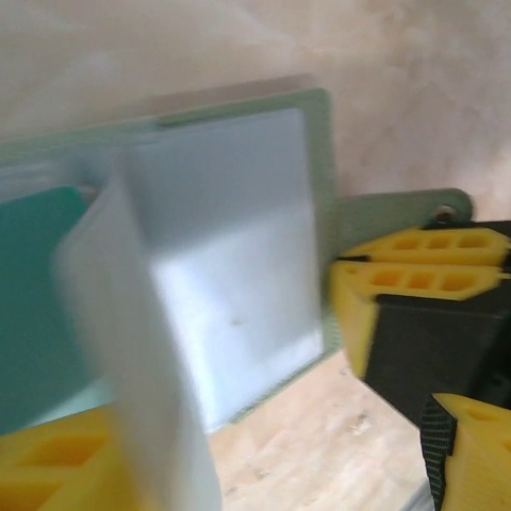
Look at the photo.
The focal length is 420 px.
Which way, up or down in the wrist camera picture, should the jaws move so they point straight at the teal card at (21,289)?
up
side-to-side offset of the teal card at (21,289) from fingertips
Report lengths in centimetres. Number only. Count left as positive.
+5.9
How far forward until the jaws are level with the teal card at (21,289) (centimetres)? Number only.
0.5
